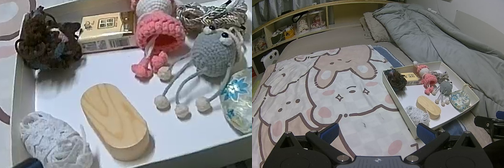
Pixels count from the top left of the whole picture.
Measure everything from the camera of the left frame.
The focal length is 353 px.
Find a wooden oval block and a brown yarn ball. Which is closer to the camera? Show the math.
Wooden oval block: pixel (115, 122), depth ≈ 33.4 cm
Brown yarn ball: pixel (49, 44), depth ≈ 38.6 cm
Compare the depths: 33.4 < 38.6
Closer to the camera: wooden oval block
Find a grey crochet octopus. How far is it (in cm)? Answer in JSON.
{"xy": [212, 56], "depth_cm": 36.3}
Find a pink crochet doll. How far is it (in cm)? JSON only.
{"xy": [158, 25], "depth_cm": 39.0}
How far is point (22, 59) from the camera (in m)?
0.391
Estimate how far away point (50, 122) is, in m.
0.319
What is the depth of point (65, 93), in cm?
40.0
